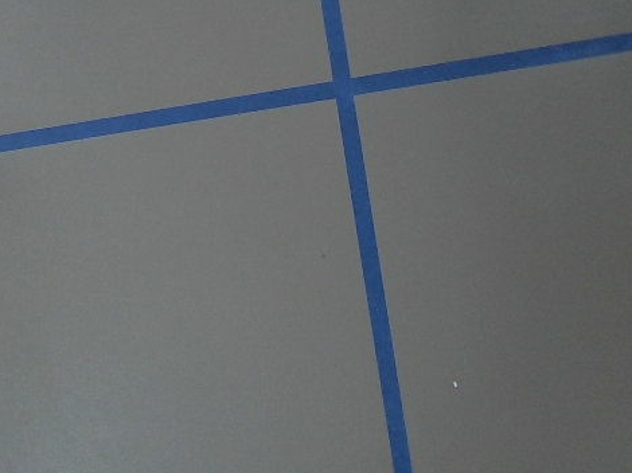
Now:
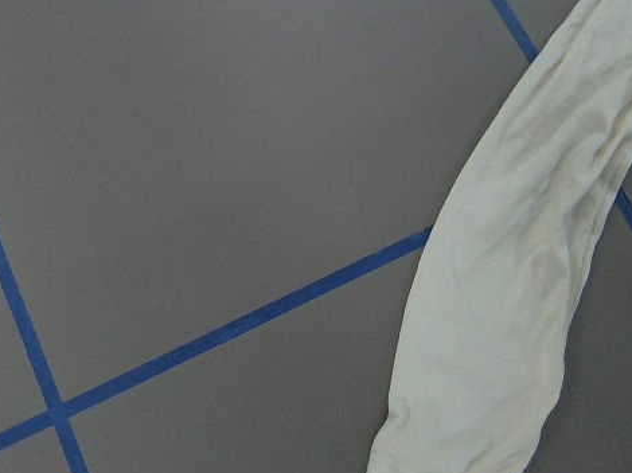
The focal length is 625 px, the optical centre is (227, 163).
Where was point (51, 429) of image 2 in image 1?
[332, 101]
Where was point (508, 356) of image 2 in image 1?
out of view
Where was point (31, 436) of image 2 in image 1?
[308, 103]
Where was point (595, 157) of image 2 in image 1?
out of view
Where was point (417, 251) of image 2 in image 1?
out of view
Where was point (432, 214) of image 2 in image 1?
out of view
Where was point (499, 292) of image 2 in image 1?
out of view
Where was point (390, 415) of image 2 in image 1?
out of view
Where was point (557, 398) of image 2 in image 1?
out of view
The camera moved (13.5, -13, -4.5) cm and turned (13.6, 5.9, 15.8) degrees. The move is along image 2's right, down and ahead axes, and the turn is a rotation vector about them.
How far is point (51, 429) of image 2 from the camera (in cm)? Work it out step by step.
In image 1: (332, 101)
Lens distortion: small
Without the rotation = (332, 101) rotated by (-13.6, -5.9, -15.8) degrees = (267, 231)
Disparity in x = 267 − 51 = 216 px
Pixels from centre = 267 − 227 = 40 px
Depth = (focal length × move right − pixels from centre × move ahead) / disparity = (625 × 13.5 − 40 × (-4.5)) / 216 = (8437.5 − (-180)) / 216 = 8617.5 / 216 = 39.9 cm
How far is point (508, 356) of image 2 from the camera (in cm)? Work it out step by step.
In image 1: out of view, so can't triangulate
Estimated depth ≈ 39.7 cm
